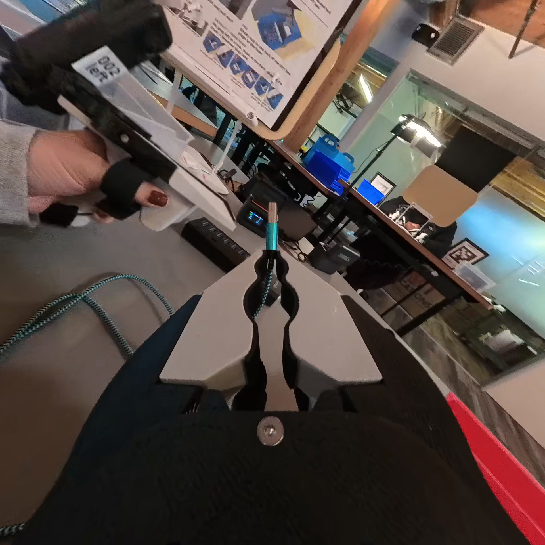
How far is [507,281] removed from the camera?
2.845 metres

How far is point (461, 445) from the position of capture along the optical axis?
0.168 ft

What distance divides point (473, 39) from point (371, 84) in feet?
4.163

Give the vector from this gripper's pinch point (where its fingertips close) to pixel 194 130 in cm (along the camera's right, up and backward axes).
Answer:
(-27.1, 48.2, -64.2)

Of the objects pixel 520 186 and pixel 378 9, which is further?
pixel 520 186

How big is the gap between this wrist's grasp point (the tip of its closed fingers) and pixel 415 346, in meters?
3.216

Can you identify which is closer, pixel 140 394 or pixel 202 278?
pixel 140 394

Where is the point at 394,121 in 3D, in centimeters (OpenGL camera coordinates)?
(179.8, 222.1, -337.3)

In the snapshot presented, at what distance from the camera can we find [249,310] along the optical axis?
3.67 inches

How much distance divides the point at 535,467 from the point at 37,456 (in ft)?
12.999

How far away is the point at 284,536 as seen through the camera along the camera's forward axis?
37 mm

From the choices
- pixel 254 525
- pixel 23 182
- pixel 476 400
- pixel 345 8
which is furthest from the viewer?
pixel 476 400

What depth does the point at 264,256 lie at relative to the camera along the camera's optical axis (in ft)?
0.410

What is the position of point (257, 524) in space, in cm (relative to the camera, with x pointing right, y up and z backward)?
(-0.3, -4.2, -3.8)

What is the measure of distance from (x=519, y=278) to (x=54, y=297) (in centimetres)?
411.3

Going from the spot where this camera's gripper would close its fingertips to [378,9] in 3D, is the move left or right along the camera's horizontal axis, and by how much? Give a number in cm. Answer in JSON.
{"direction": "right", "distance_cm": 100.3}

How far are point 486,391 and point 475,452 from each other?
4131 millimetres

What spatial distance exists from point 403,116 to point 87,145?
5.777 ft

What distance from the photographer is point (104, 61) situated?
178 millimetres

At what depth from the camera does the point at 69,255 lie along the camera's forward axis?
0.207 m

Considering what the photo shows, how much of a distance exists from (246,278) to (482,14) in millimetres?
4634

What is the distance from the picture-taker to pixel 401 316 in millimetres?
3250

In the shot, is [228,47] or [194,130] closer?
[228,47]

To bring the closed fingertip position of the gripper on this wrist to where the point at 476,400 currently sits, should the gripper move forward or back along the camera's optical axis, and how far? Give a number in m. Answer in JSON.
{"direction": "forward", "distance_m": 2.488}

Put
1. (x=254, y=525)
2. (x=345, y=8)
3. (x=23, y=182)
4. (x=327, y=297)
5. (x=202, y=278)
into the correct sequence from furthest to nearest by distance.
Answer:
(x=345, y=8), (x=202, y=278), (x=23, y=182), (x=327, y=297), (x=254, y=525)

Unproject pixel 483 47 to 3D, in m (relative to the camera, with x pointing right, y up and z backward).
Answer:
(2.503, 2.671, -2.712)

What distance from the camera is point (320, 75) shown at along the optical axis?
0.448 m
